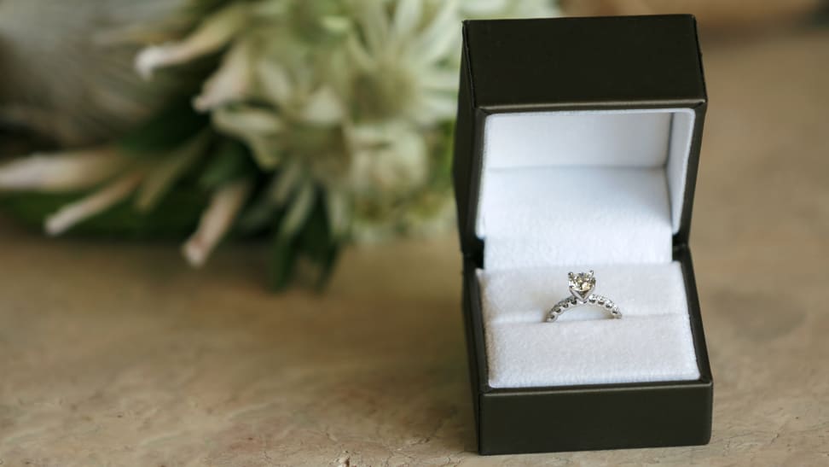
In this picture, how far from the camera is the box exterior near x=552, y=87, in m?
The distance from the camera to the box exterior near x=552, y=87 comes out to 0.362 metres.
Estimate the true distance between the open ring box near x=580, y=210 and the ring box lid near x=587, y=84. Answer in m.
The Euclidean distance from the open ring box near x=580, y=210 to the ring box lid near x=587, y=84 measures 0.046 metres.
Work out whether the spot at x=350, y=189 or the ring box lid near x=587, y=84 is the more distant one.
Of the spot at x=350, y=189 and the ring box lid near x=587, y=84, the more remote from the camera is the spot at x=350, y=189.
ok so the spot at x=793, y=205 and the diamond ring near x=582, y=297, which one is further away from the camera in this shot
Of the spot at x=793, y=205 and the diamond ring near x=582, y=297, the more distant from the viewpoint is the spot at x=793, y=205.
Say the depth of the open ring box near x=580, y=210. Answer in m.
In camera coordinates, the open ring box near x=580, y=210 has a depth of 0.398 metres.
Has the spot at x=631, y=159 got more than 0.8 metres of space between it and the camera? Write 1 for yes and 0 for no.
0
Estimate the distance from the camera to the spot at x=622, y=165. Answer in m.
From where the picture was taken, the spot at x=622, y=165 is about 0.407 metres away.
